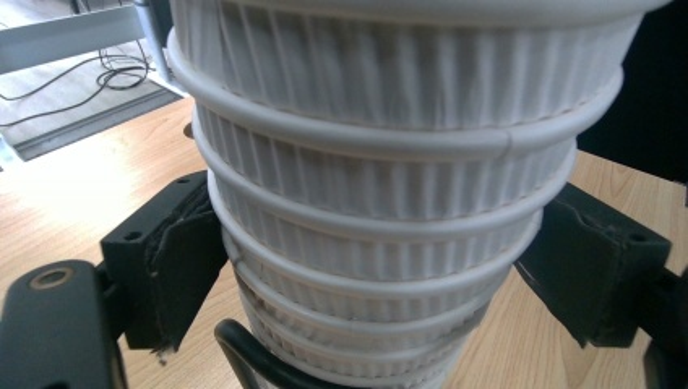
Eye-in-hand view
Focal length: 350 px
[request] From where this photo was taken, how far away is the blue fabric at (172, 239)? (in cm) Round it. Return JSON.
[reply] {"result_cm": null}
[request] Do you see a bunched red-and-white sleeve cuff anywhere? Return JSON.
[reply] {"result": false}
